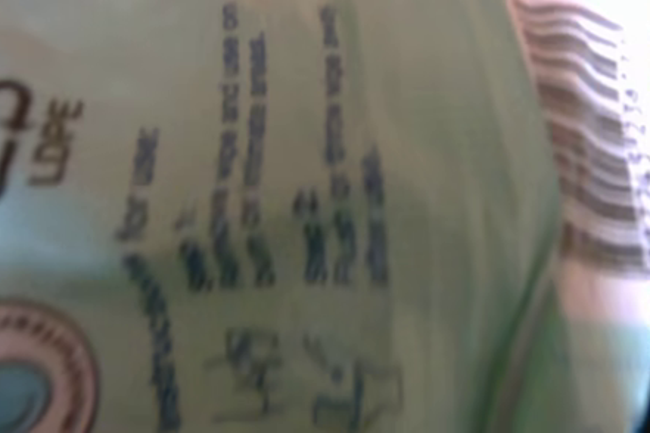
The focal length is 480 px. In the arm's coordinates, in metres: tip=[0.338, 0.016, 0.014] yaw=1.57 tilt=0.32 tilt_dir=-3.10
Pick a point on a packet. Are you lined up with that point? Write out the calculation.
Packet: at (296, 205)
Where the gripper would land: (363, 302)
Error right in the picture: about -0.009 m
Error up in the picture: about 0.032 m
Picture right, in the arm's axes = (cos(yaw), sin(yaw)) = (cos(1.57), sin(1.57)) = (0.001, 1.000)
Picture up, in the arm's axes = (-sin(yaw), cos(yaw)) = (-1.000, 0.001)
Move = error right * picture right + error up * picture up = -0.009 * (0.001, 1.000) + 0.032 * (-1.000, 0.001) = (-0.032, -0.009) m
New position = tip + move = (0.338, 0.016) + (-0.032, -0.009) = (0.306, 0.007) m
Distance to move = sqrt((-0.032)^2 + (-0.009)^2) = 0.033 m
Lined up (within 0.02 m)? 0.033 >= 0.02, so no
